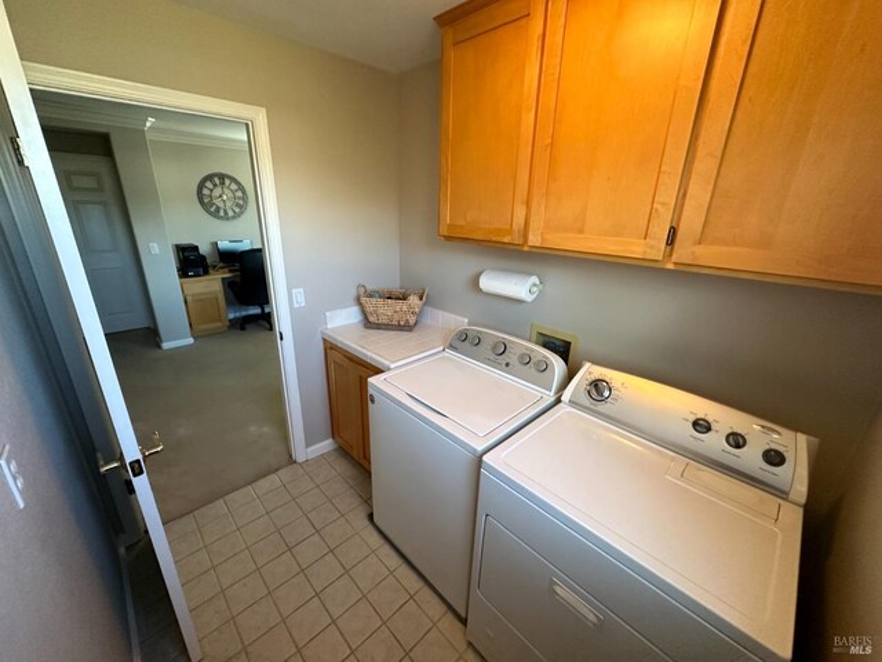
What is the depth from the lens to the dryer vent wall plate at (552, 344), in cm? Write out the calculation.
Edge pixels: (531, 324), (577, 358)
Physical size across the view ≈ 27.0 cm
Size in pixels = √((577 - 531)² + (358 - 324)²) = 57 px
Focal length ≈ 350 px
Distance = focal length · physical size / size in pixels = 350 · 27.0 / 57 = 165.8 cm
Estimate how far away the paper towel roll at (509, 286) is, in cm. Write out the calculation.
Edge pixels: (477, 280), (541, 290)
Physical size across the view ≈ 30.1 cm
Size in pixels = √((541 - 477)² + (290 - 280)²) = 65 px
Distance = focal length · physical size / size in pixels = 350 · 30.1 / 65 = 162.1 cm
